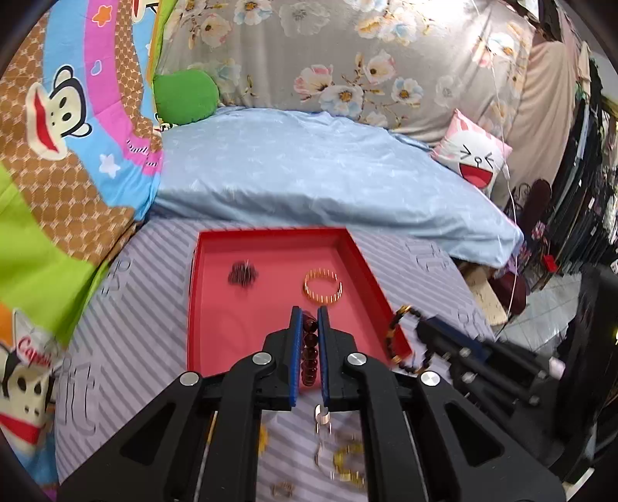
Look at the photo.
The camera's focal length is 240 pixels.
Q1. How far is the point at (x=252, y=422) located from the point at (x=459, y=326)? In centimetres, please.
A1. Around 39.9 centimetres, point to point.

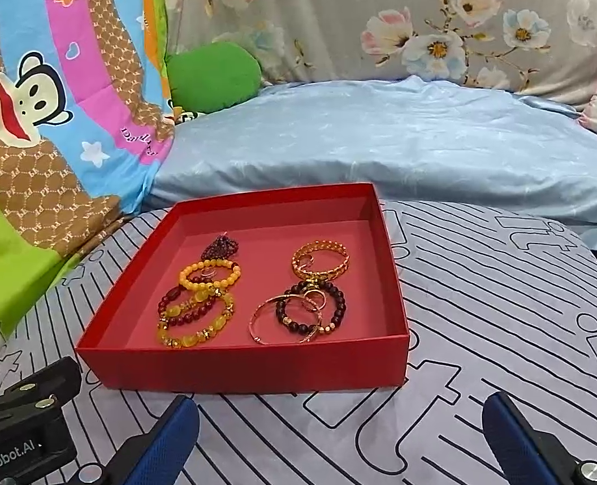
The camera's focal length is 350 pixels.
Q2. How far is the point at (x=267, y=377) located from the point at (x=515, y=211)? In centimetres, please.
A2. Around 44.0 centimetres, point to point.

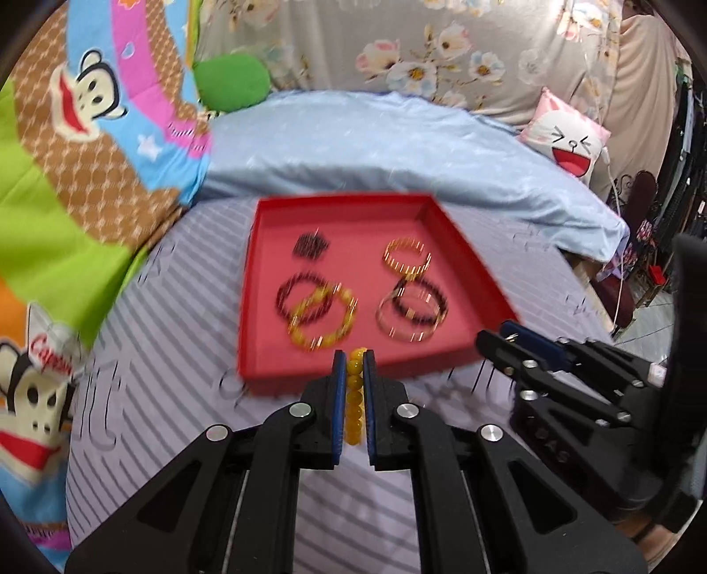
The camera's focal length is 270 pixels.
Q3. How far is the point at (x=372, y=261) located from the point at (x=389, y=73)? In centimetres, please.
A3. Around 105.2 centimetres, point to point.

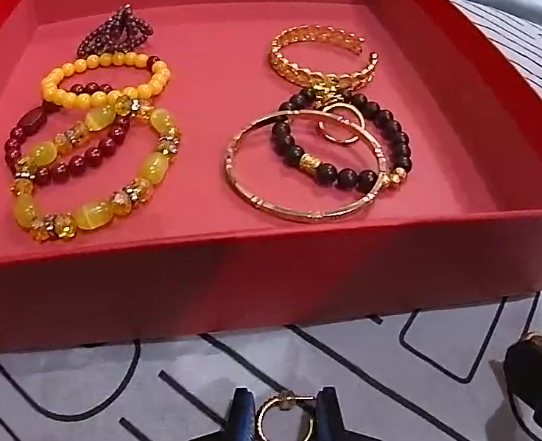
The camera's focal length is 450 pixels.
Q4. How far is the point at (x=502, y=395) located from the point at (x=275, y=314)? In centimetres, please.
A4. Around 8.1 centimetres, point to point.

